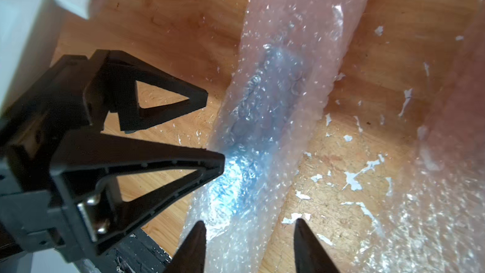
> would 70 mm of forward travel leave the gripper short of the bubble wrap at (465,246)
no
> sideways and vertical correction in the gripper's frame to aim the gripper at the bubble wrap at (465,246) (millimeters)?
You'd move 153 mm right and 58 mm down.
